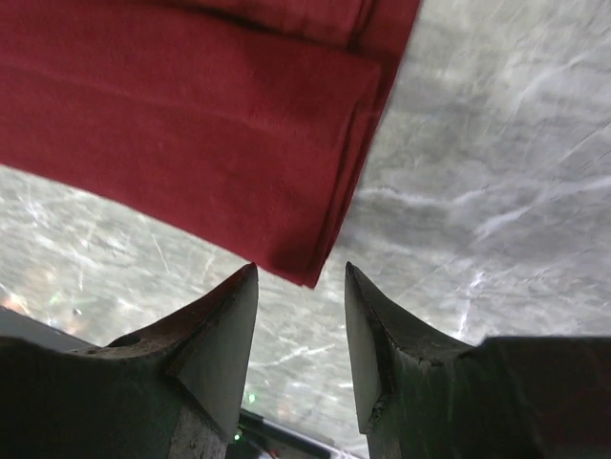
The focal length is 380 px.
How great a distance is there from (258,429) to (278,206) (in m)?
0.323

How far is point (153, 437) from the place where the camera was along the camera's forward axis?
2.47 inches

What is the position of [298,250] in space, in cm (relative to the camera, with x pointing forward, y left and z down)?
(16.4, 0.6, 1.0)

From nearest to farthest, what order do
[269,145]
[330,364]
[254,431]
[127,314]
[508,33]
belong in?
[508,33] → [269,145] → [330,364] → [127,314] → [254,431]

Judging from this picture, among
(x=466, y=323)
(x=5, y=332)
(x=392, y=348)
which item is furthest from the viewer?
(x=5, y=332)

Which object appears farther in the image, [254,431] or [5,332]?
[5,332]

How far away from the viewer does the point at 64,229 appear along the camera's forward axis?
0.241 metres

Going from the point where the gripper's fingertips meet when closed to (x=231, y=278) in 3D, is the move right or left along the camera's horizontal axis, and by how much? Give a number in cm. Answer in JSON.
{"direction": "left", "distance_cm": 2.2}

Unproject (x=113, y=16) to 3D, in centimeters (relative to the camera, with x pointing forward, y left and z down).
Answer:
(10.9, 5.9, -6.2)

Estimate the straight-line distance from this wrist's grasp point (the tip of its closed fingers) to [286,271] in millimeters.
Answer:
27

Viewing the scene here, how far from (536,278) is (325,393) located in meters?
0.196

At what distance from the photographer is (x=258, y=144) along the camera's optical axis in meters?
0.139

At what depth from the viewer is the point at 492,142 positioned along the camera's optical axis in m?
0.118

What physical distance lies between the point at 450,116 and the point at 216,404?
0.106m

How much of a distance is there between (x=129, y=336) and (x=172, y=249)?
143mm

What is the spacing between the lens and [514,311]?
16.7cm

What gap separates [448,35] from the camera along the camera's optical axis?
0.102 m

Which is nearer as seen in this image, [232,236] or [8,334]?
[232,236]

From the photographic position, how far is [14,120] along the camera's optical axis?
0.169 meters

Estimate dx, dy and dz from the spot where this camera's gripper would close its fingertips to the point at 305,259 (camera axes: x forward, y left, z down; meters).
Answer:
(0.017, -0.002, -0.004)

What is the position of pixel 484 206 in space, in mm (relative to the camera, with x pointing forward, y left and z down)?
(135, -62, -8)

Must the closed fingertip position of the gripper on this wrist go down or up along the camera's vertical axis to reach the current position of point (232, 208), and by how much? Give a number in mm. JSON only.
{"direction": "up", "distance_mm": 26}

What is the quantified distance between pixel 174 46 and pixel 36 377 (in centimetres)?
9.5

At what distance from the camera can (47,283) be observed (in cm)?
31.4

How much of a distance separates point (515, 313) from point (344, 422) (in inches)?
8.32

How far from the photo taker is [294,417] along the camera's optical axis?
350 mm

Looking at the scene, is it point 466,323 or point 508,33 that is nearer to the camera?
point 508,33
